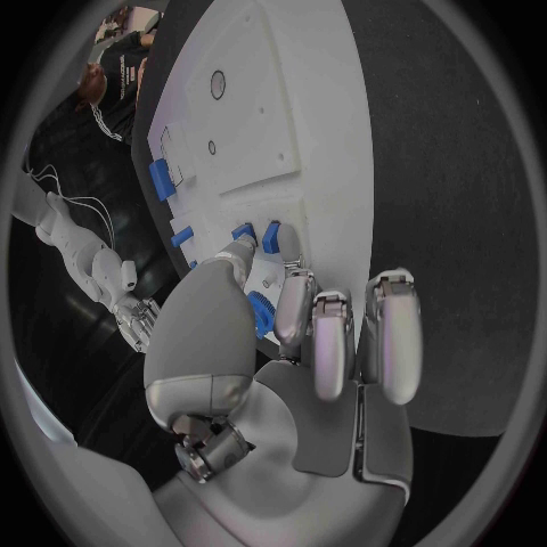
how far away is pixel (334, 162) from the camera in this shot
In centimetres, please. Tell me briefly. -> Somewhere near 8.6 cm.
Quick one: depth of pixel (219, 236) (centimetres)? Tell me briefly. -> Looks like 21.2 cm.
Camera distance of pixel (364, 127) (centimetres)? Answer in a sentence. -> It's about 6.5 cm away.
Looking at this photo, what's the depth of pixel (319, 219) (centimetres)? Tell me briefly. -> Approximately 11.3 cm.
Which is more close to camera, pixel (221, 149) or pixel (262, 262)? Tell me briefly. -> Pixel (221, 149), I think.
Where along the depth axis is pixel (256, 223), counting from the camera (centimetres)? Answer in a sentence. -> It's about 14.2 cm away.
